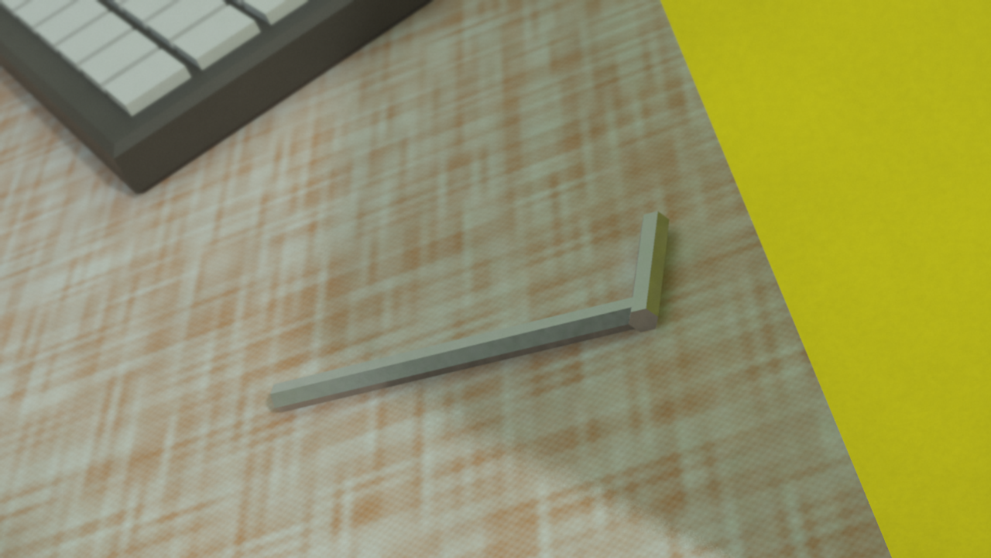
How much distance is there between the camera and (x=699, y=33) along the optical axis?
19.8cm

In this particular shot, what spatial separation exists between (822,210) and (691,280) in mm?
125

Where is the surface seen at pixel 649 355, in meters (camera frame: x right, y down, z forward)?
(0.025, 0.012, 0.323)

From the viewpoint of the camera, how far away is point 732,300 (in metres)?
0.326

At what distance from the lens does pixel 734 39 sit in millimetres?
199

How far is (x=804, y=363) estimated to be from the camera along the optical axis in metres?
0.306

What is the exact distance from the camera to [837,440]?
28.9 centimetres

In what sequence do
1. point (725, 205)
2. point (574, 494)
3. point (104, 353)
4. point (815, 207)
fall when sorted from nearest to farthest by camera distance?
point (815, 207) < point (574, 494) < point (725, 205) < point (104, 353)

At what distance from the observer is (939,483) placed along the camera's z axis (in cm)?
23.2

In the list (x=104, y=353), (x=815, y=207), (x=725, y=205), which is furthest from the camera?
(x=104, y=353)

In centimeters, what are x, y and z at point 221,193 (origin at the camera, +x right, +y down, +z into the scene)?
(-5.9, -1.8, 42.9)

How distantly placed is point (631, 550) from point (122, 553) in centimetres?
9.8

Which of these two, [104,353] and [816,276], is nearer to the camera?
[816,276]

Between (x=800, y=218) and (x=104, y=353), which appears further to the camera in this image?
(x=104, y=353)

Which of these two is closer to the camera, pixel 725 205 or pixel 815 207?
pixel 815 207

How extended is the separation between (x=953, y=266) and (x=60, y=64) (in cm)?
31.6

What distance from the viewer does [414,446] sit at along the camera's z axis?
1.081 ft

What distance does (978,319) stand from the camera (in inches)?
8.60

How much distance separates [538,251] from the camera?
0.360 m

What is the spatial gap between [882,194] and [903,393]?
2.7 cm

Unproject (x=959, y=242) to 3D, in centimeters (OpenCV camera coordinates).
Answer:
(5.0, -0.4, 21.2)

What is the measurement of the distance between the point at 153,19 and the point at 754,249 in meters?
0.197

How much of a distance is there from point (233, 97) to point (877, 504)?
24.3 cm
